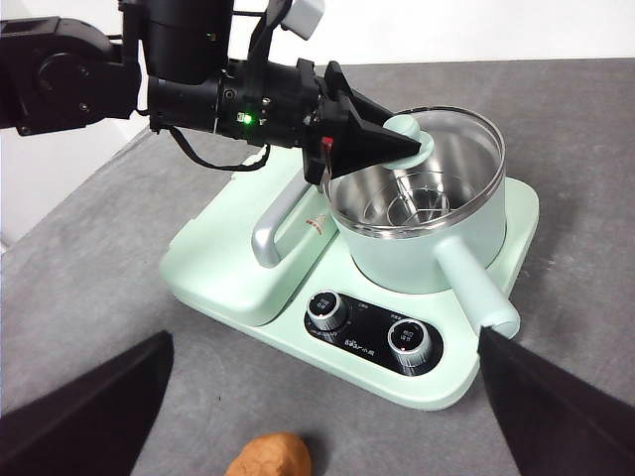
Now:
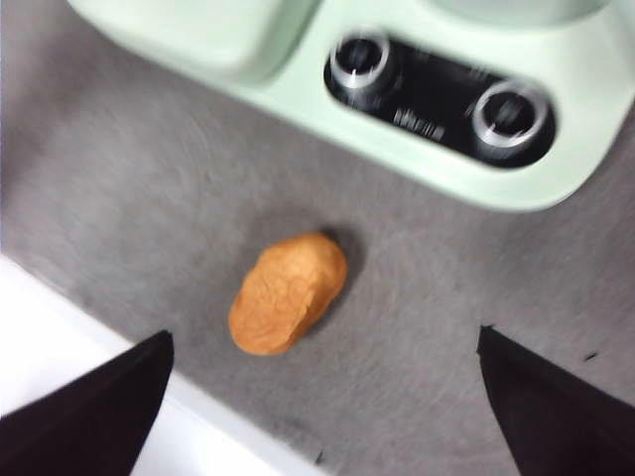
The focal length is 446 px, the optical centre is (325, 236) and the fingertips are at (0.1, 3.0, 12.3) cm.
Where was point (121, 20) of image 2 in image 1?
[187, 284]
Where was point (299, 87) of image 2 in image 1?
[289, 327]
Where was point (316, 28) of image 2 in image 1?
[303, 291]
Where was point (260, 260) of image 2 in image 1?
[243, 450]
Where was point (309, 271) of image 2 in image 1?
[278, 456]
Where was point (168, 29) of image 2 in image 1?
[216, 290]
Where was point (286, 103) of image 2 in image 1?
[281, 337]
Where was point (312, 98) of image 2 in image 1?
[297, 334]
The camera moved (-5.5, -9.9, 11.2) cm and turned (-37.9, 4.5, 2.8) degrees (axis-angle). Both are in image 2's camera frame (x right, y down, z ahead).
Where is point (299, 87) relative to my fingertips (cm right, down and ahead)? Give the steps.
Match in image 1: (289, 327)
Lens distortion: small
With the camera's turn undone = (289, 327) rotated by (37.9, -4.5, -2.8) degrees = (244, 17)
Shift in y = 17 - 87 = -70 px
Pixels from centre = 17 - 236 = -219 px
Depth = (focal length * move down - pixels from centre * move ahead) / shift = (446 * (-9.9) - (-219) * 11.2) / (-70) = (-4415.4 - (-2452.8)) / (-70) = -1962.6 / (-70) = 28.0 cm
Right of the camera = (x - centre x) * depth / focal length = (299 - 325) * 28.0 / 446 = -1.6 cm
Down from the camera = (y - centre y) * depth / focal length = (87 - 236) * 28.0 / 446 = -9.4 cm
Offset = (right, down, depth) - fingertips = (-1.6, -9.4, 28.0) - (0.1, 3.0, 12.3) = (-1.7, -12.4, 15.7) cm
Between the fingers? no
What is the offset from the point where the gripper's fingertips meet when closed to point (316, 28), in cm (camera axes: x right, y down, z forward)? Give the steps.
Match in image 1: (303, 291)
Lens distortion: small
With the camera's turn undone = (303, 291) rotated by (37.9, -4.5, -2.8) degrees = (255, -29)
Shift in x = 255 - 316 = -61 px
Pixels from centre = 255 - 325 = -70 px
Depth = (focal length * move right - pixels from centre * move ahead) / shift = (446 * (-5.5) - (-70) * 11.2) / (-61) = (-2453 - (-784)) / (-61) = -1669 / (-61) = 27.4 cm
Right of the camera = (x - centre x) * depth / focal length = (316 - 325) * 27.4 / 446 = -0.6 cm
Down from the camera = (y - centre y) * depth / focal length = (28 - 236) * 27.4 / 446 = -12.8 cm
Offset = (right, down, depth) - fingertips = (-0.6, -12.8, 27.4) - (0.1, 3.0, 12.3) = (-0.7, -15.8, 15.1) cm
Between the fingers? no
